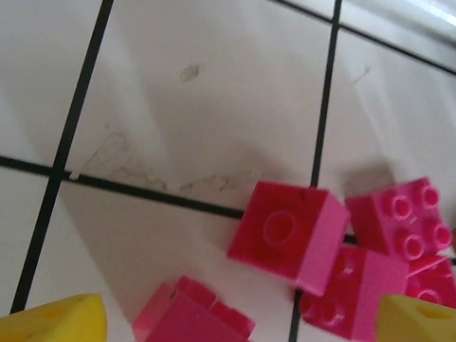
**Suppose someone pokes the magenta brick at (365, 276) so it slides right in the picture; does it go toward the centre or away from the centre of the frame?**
Away from the centre

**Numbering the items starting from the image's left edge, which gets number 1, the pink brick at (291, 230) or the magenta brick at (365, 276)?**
The pink brick

